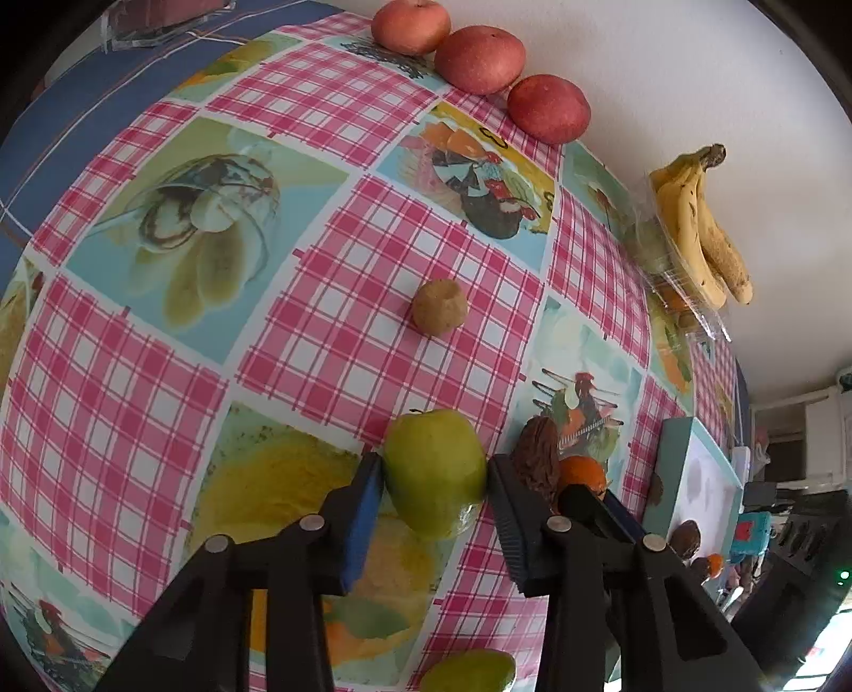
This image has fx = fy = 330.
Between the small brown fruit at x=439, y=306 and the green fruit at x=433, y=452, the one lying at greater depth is the small brown fruit.
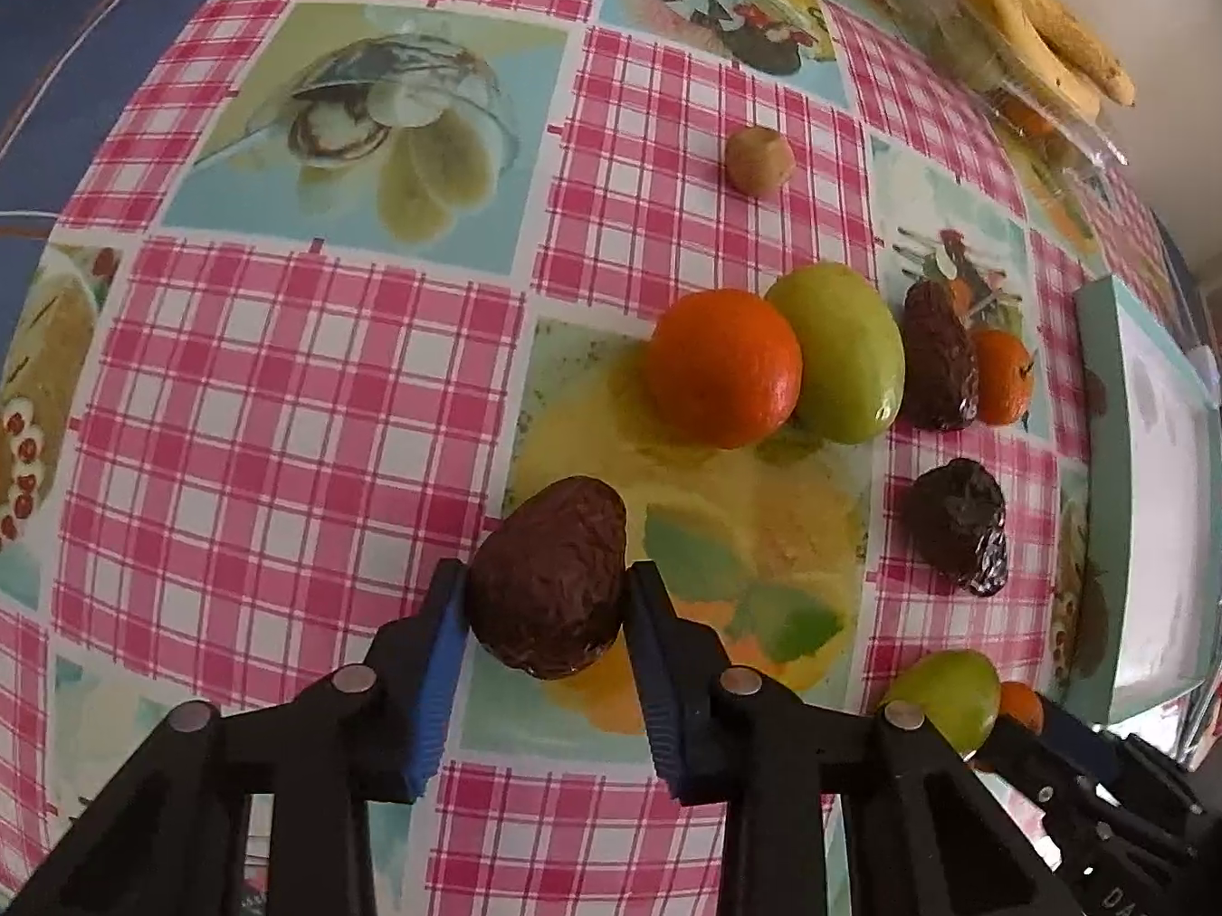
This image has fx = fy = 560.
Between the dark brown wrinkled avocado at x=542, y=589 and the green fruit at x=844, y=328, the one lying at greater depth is the green fruit.
